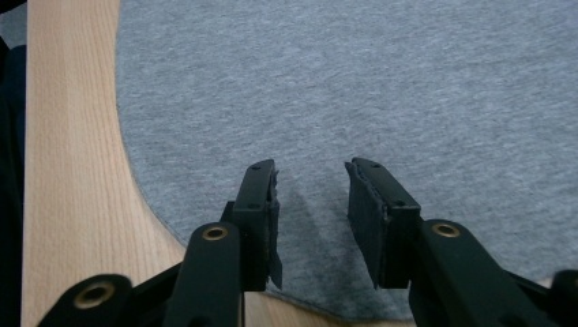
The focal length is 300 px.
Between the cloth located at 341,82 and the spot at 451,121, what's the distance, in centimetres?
Straight line: 6.9 cm.
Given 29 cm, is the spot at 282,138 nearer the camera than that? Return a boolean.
true
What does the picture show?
A black two-fingered gripper is open above a grey fabric with a curved edge, which lies on a light wooden surface.
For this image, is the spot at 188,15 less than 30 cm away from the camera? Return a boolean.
true
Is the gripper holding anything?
No, there is nothing between its fingers.
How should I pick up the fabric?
Pinch it gently near its edge and lift slowly so that it doesn't slip out.
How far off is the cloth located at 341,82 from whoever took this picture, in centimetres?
18.7 cm, roughly.
